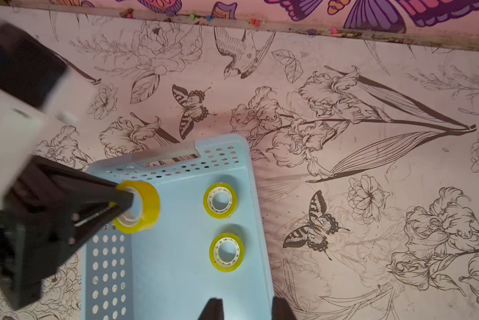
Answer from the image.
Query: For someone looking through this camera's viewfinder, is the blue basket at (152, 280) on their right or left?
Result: left
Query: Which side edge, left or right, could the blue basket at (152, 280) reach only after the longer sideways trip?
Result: right
